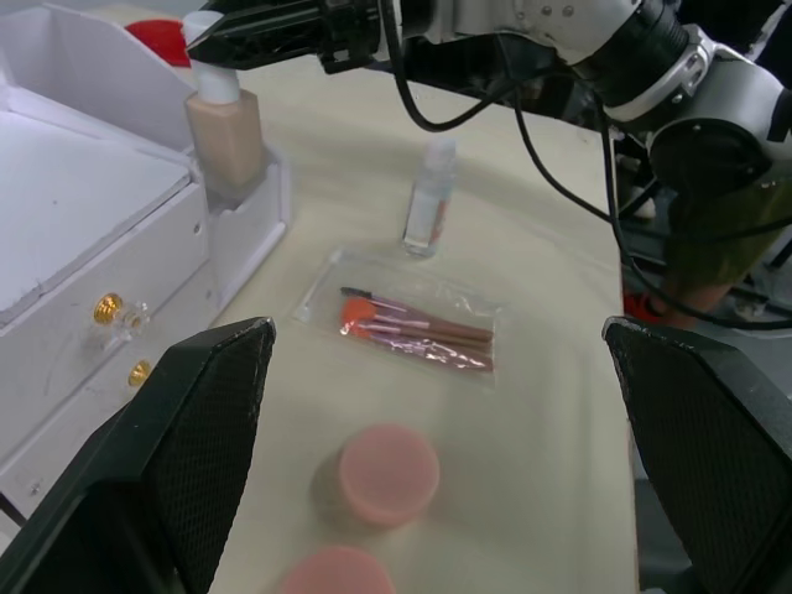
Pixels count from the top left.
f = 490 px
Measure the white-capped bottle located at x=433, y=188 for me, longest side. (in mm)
104 mm.

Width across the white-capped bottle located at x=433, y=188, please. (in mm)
31 mm.

